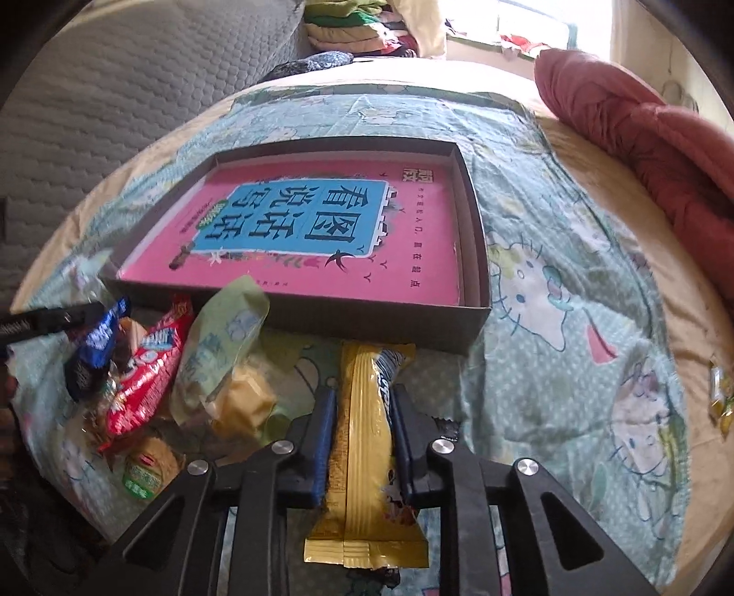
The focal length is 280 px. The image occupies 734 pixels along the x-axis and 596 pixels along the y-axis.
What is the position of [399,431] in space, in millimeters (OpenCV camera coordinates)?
(12, 37, 90)

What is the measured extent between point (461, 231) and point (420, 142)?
140mm

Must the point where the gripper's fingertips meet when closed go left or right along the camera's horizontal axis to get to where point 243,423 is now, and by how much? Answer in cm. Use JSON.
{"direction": "left", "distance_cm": 5.0}

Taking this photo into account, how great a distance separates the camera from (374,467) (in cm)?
8.4

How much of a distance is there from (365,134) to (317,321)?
31.9 cm

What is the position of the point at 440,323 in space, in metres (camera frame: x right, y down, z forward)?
(0.037, 0.001, 0.132)

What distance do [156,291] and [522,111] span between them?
0.72 metres

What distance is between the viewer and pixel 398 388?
0.368ft

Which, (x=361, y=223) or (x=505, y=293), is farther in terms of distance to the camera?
(x=361, y=223)

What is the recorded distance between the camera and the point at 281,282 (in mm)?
177

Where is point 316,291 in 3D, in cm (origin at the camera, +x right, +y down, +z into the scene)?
(-2.9, -1.8, 17.1)

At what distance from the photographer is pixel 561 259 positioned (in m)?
0.19

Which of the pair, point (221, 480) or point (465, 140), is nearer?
point (221, 480)

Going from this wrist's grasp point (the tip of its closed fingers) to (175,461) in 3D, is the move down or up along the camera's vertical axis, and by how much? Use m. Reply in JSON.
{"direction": "down", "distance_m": 0.032}

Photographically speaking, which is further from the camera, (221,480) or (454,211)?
(454,211)

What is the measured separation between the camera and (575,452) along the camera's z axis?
4.12 inches

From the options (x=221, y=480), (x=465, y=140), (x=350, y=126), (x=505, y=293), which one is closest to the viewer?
(x=221, y=480)

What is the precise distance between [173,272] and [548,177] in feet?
1.41

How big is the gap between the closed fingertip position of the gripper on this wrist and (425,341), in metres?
0.04

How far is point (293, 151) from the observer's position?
0.28 metres

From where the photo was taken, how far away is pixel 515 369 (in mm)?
131

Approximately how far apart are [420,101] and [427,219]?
1.392 feet

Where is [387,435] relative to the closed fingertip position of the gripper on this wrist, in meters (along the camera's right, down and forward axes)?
(0.007, 0.004, -0.035)

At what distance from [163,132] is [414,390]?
903 millimetres

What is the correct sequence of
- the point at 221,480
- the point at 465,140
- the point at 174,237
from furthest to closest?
the point at 465,140 > the point at 174,237 > the point at 221,480

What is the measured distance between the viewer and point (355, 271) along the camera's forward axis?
0.585 feet

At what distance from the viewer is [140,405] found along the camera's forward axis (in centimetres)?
9.5
